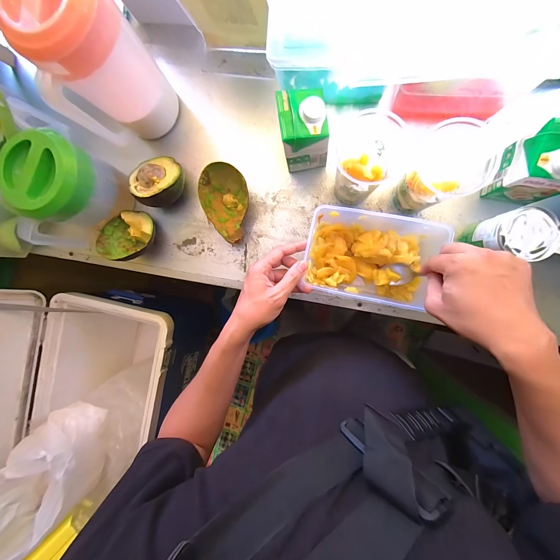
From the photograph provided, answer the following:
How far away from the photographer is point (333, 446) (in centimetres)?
24.1

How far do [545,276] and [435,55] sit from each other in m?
0.42

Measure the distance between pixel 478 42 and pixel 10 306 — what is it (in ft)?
3.50

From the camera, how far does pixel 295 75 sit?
0.46m

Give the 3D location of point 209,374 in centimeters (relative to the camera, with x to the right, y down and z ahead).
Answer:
(-10.2, 13.6, 36.0)

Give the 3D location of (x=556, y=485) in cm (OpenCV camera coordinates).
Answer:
(27.5, 20.4, 24.8)

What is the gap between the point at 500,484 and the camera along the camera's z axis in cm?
33.5

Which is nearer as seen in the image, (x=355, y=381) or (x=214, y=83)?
(x=355, y=381)

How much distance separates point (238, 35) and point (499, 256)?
0.54 m

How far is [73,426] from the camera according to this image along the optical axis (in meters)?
0.53

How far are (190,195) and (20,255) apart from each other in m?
0.39

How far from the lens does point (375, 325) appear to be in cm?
133.1

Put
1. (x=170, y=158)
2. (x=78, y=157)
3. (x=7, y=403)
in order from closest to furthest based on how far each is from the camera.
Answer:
(x=78, y=157), (x=170, y=158), (x=7, y=403)

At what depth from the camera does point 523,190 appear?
14.81 inches

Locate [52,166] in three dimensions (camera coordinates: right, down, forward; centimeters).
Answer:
(-34.8, -17.4, 38.3)

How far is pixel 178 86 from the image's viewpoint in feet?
1.62

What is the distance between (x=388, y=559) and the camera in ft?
0.51

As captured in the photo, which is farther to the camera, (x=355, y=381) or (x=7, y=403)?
(x=7, y=403)

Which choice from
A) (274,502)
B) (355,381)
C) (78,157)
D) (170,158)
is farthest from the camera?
(170,158)

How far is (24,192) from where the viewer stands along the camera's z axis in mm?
379

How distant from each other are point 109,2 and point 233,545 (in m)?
0.58

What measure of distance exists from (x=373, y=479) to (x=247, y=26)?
2.092ft

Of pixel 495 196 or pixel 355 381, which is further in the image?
pixel 495 196
